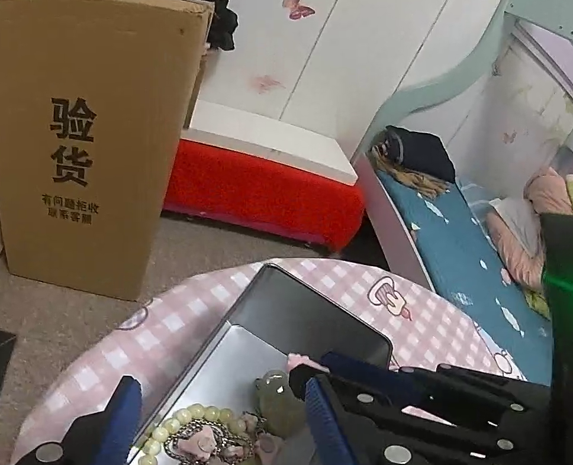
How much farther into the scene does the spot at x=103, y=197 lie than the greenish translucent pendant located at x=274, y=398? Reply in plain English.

The camera's distance to the spot at x=103, y=197 is greater than its distance to the greenish translucent pendant located at x=274, y=398 by 58.0 centimeters.

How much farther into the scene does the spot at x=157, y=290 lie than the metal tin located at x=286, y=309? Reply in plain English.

The camera's distance to the spot at x=157, y=290 is greater than its distance to the metal tin located at x=286, y=309 by 85.0 centimeters.

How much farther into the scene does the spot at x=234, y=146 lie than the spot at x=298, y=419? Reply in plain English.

The camera's distance to the spot at x=234, y=146 is greater than its distance to the spot at x=298, y=419 by 100.4 centimeters.

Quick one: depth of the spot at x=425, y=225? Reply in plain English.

The depth of the spot at x=425, y=225 is 122.6 centimeters.

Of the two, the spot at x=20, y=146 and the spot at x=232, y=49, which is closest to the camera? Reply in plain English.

Between the spot at x=20, y=146 and the spot at x=232, y=49, the one closer to the camera is the spot at x=20, y=146.

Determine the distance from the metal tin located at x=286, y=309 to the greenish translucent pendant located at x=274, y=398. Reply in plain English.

The metal tin located at x=286, y=309 and the greenish translucent pendant located at x=274, y=398 are 5.6 centimeters apart.

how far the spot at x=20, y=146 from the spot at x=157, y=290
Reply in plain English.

The Euclidean distance from the spot at x=20, y=146 to the spot at x=157, y=290 measures 61.2 centimeters.

